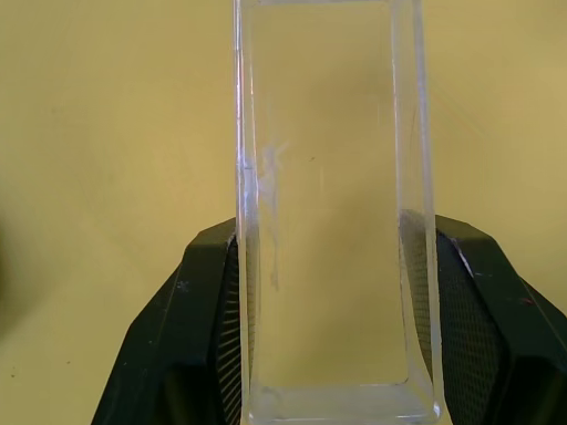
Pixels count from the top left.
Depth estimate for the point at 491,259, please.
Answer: Around 2.8 in
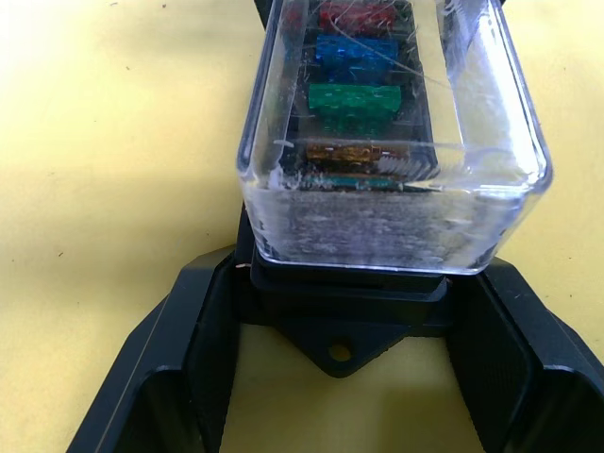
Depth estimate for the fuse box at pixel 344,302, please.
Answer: Around 2.9 in
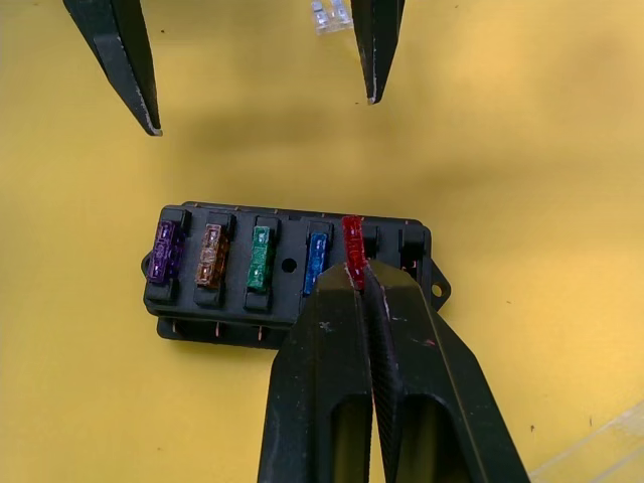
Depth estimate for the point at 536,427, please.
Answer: Around 5.2 in
